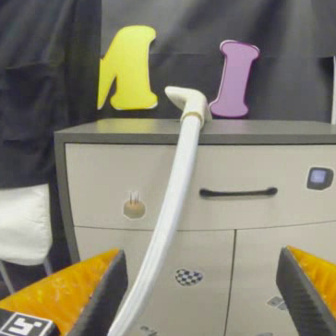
Is the white garment steamer hose at x=170, y=207 at a shallower depth than the grey cabinet at x=223, y=235? Return a boolean. True
How far back from the lens is the dark blazer at x=4, y=69? Approximately 18.5 inches.
So how far away from us is the point at x=54, y=173 in this picture? Depth: 20.4 inches.
